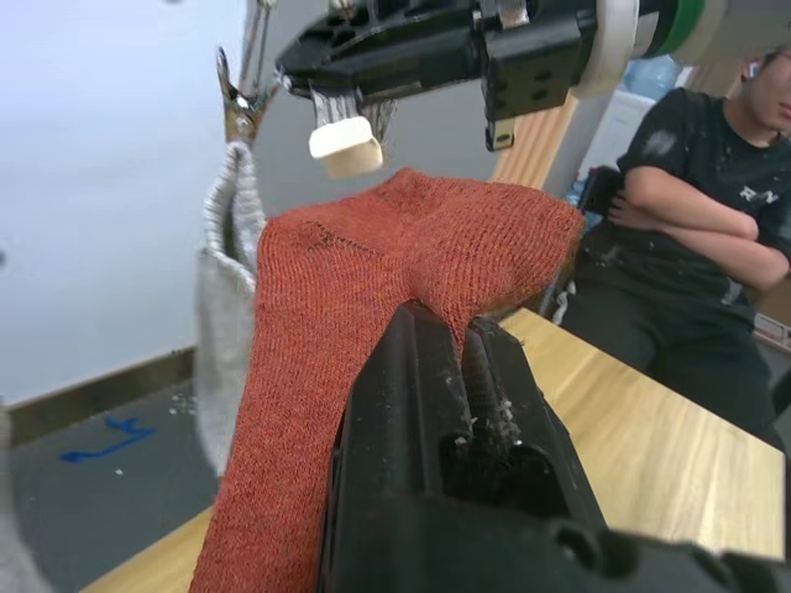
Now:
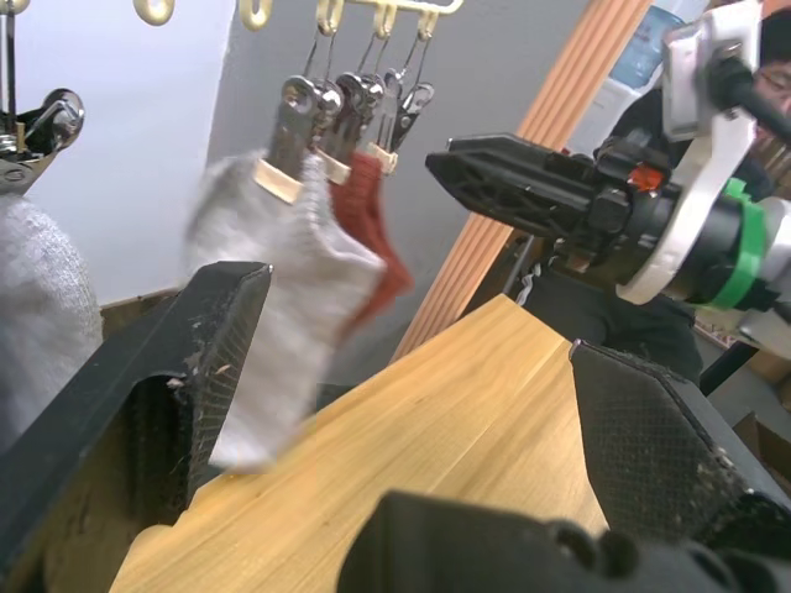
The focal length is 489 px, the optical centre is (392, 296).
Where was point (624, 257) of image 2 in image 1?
moved
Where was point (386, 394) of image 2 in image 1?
hidden
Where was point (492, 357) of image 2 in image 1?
hidden
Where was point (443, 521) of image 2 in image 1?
on the gripper
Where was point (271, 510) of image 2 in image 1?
hidden
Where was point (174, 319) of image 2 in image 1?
on the gripper
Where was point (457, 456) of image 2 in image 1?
hidden
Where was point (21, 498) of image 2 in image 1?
on the gripper
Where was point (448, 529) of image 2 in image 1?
on the gripper
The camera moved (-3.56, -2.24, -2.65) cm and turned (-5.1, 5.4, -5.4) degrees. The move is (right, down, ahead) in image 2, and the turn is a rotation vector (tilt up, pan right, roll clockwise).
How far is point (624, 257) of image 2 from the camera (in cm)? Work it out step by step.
Same point in image 1: it moved, so can't triangulate
Depth ≈ 20.7 cm
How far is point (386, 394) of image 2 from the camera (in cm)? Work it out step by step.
Same point in image 1: hidden, so can't triangulate
Depth ≈ 42.3 cm
